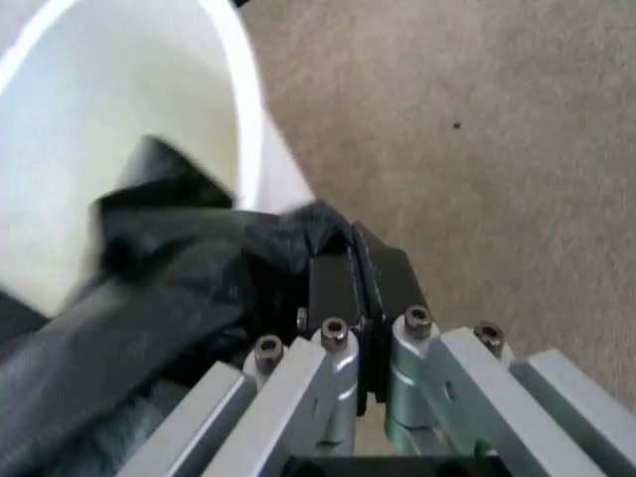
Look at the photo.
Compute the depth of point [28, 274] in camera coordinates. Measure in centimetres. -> Point [28, 274] sits about 25.2 cm away.
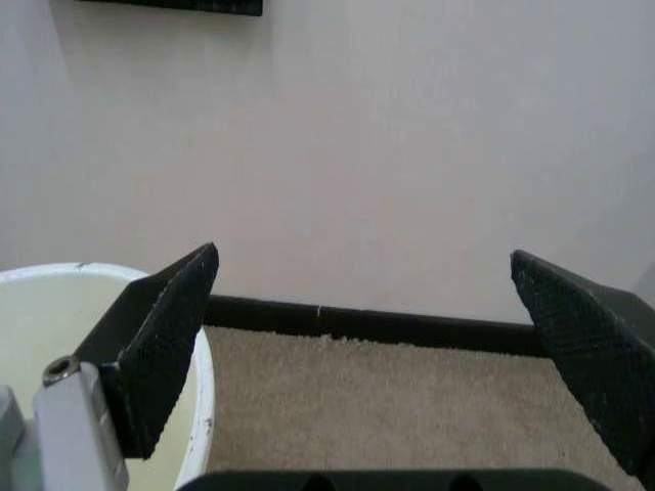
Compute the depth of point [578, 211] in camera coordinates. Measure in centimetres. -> Point [578, 211] sits about 53.0 cm away.
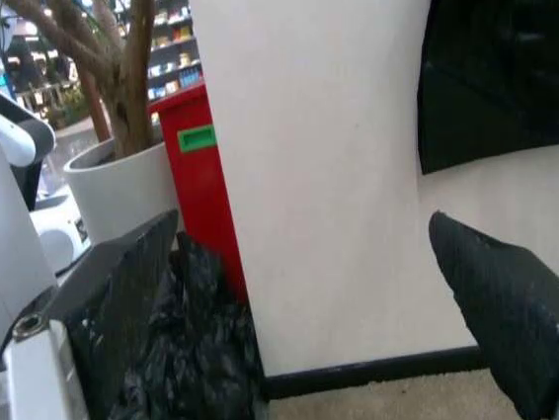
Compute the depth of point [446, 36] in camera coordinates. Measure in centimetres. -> Point [446, 36] sits about 51.5 cm away.
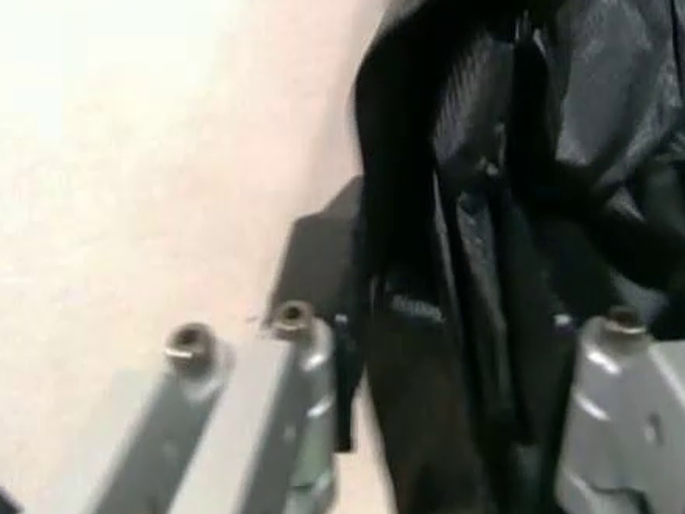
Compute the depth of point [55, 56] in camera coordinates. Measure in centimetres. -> Point [55, 56] sits about 23.1 cm away.
